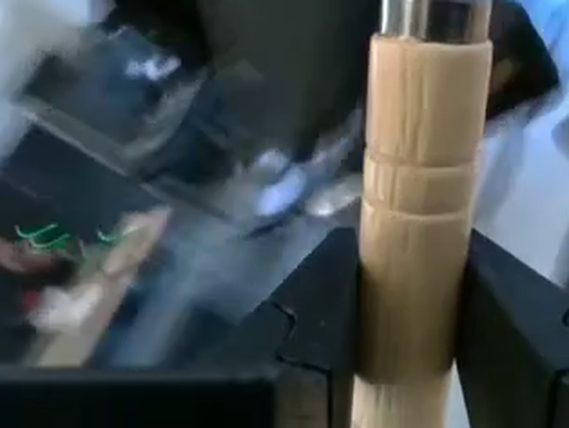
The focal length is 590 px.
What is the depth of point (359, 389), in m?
0.097
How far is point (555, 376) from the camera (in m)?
0.063
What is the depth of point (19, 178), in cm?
311.8
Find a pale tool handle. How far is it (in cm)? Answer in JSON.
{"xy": [426, 75], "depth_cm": 8.2}
